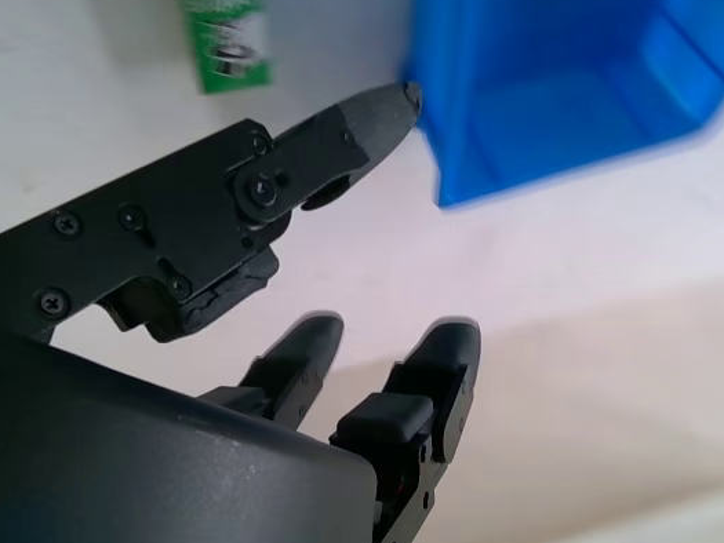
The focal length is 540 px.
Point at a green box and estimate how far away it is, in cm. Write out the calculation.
Pixel: (226, 31)
Edges: (193, 42), (266, 33)
Span in pixels = √((266 − 193)² + (42 − 33)²) = 74 px
Actual span ≈ 3.3 cm
Depth = focal length × actual span ÷ span in pixels = 540 × 3.3 ÷ 74 = 24.1 cm
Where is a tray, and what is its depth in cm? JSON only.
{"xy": [575, 87], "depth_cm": 32.4}
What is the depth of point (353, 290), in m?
0.493
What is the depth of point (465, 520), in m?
0.903
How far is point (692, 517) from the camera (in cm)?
74.8
